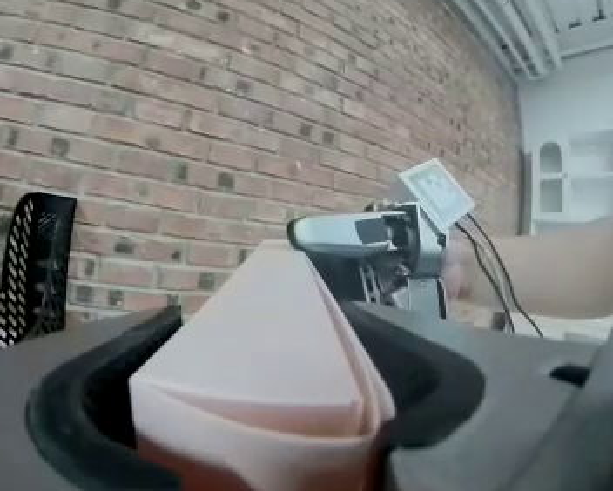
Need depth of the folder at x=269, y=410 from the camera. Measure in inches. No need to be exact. About 3 in from the camera.
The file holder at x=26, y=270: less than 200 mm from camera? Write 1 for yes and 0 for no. 0
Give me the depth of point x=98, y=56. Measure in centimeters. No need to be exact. Its depth is about 34 cm.
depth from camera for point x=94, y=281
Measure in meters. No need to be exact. Depth: 0.44 m.
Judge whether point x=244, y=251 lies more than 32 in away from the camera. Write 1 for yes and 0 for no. 0
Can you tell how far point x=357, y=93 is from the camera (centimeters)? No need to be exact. Close to 75 cm.
